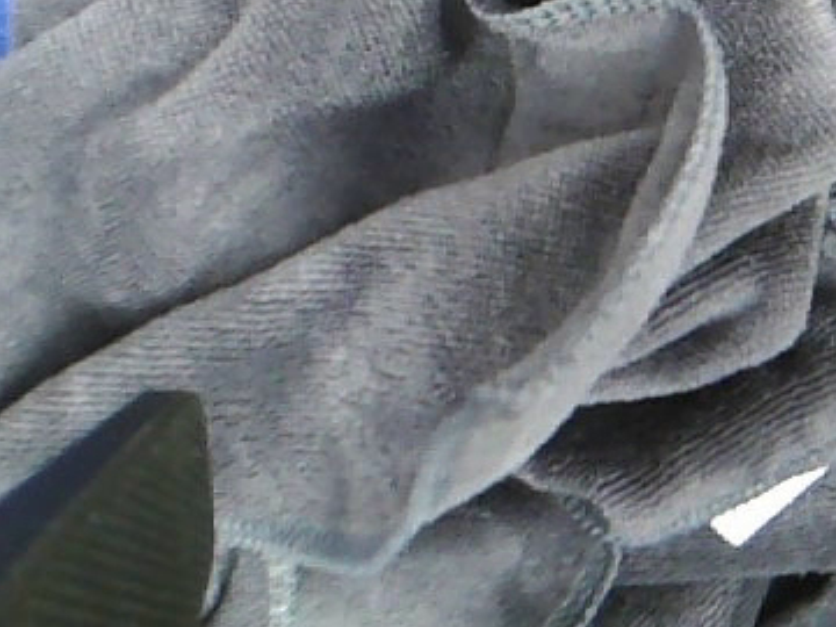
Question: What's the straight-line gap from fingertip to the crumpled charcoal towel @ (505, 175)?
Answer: ~6.3 centimeters

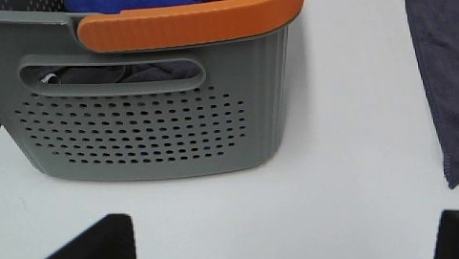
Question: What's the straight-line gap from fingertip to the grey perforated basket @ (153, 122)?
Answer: ~26.3 centimeters

